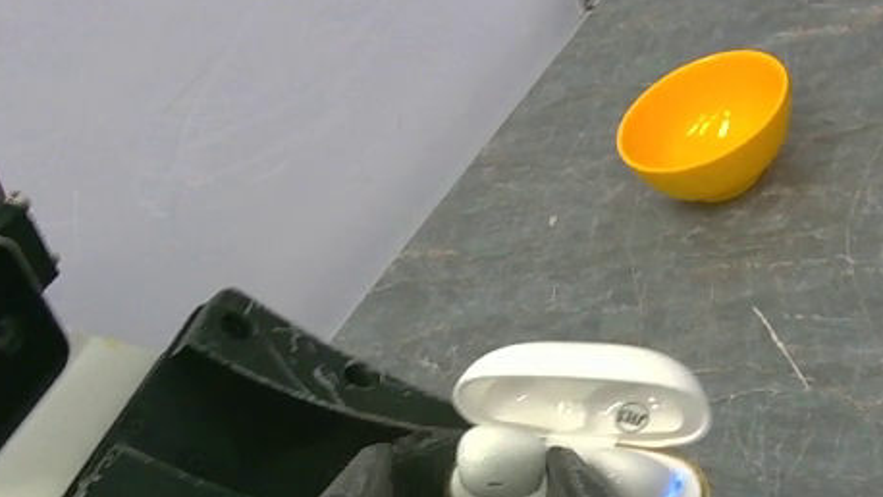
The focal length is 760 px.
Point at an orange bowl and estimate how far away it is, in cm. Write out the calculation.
Pixel: (704, 130)
Opposite edges: (651, 185), (776, 60)
Apparent size = sqrt((776 - 651)^2 + (185 - 60)^2) = 177 px
Physical size: about 11.1 cm
Distance = focal length * physical size / apparent size = 760 * 11.1 / 177 = 47.7 cm
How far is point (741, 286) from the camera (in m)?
0.455
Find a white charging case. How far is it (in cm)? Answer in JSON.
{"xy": [588, 397], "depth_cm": 15.2}
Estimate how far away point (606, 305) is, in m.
0.507
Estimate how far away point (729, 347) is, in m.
0.433
